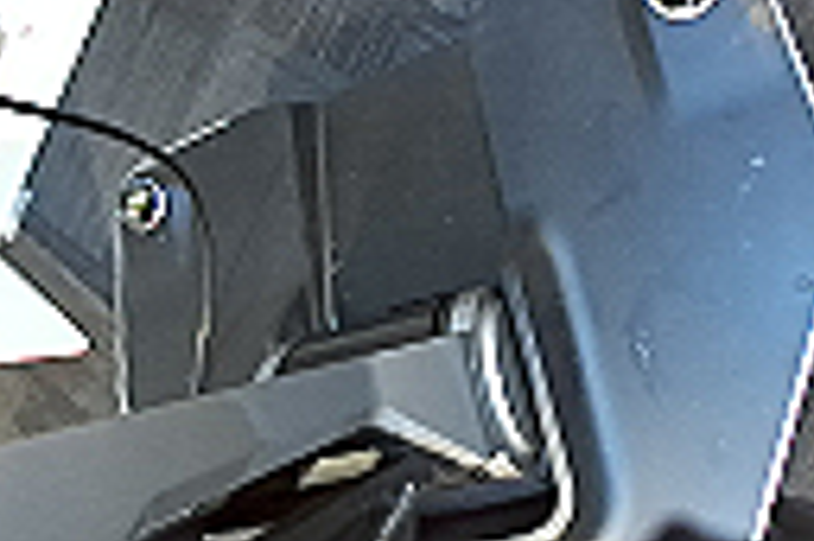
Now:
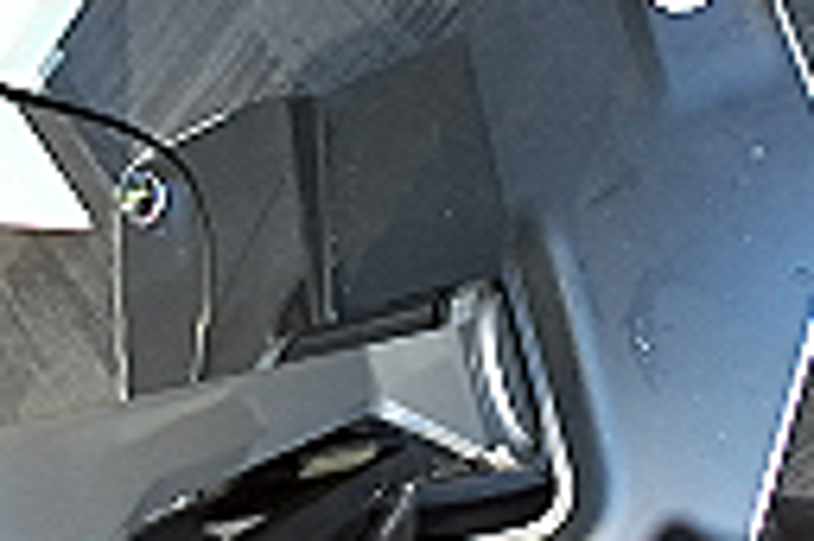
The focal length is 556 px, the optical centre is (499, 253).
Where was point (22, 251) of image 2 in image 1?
[27, 397]
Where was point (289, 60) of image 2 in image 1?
hidden
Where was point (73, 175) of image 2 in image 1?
[62, 306]
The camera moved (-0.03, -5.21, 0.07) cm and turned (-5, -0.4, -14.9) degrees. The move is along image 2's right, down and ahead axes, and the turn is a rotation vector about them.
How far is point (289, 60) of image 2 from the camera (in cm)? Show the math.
Match in image 1: hidden, so can't triangulate
Depth ≈ 84.0 cm
